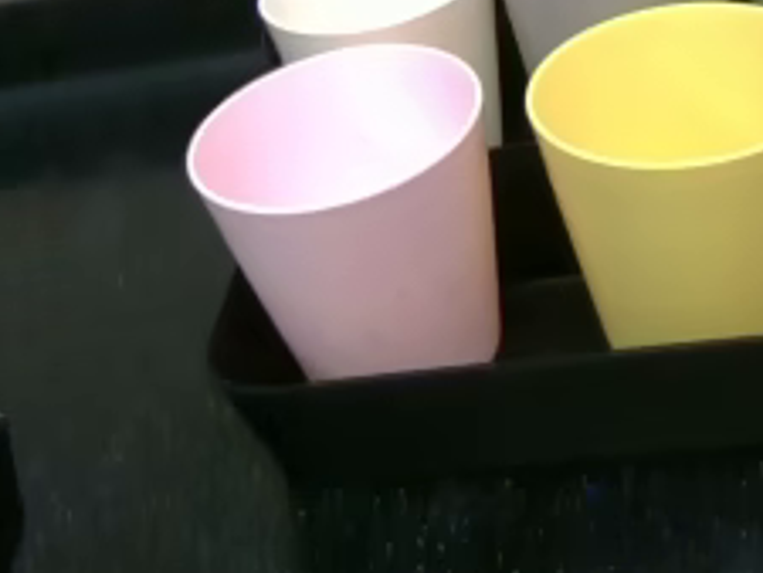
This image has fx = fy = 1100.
Compared with the yellow cup @ (690, 93), which side edge of the frame is the pink cup @ (337, 154) farther from, right or left? Answer in JSON.
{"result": "right"}
Which side of the pink cup @ (337, 154) is the inner side, facing the yellow cup @ (690, 93), in the image, right or left? Answer in JSON.
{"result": "right"}
